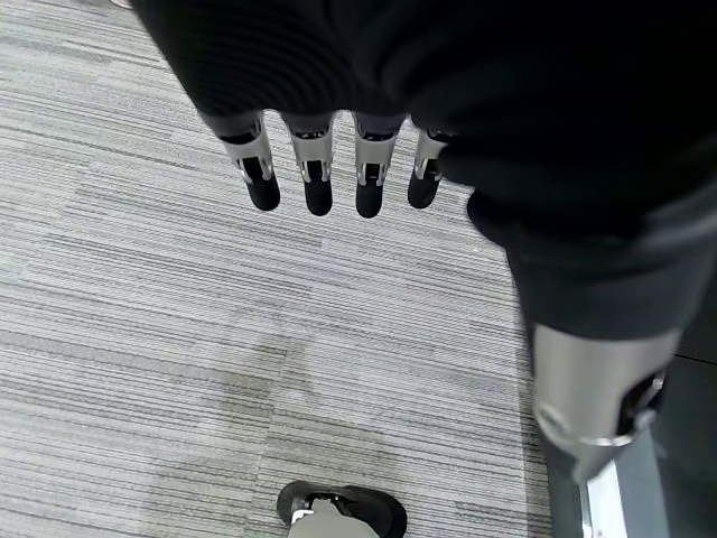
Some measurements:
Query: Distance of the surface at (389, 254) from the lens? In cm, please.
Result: The depth is 70.4 centimeters.
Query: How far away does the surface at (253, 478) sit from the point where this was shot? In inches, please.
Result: The camera is 19.8 inches from the surface at (253, 478).
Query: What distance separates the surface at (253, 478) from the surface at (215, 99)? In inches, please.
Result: I get 21.5 inches.
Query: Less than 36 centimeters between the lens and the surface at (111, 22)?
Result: No
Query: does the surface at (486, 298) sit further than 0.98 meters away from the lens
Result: No
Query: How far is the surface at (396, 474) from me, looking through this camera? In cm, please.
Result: It's 53.5 centimeters away.
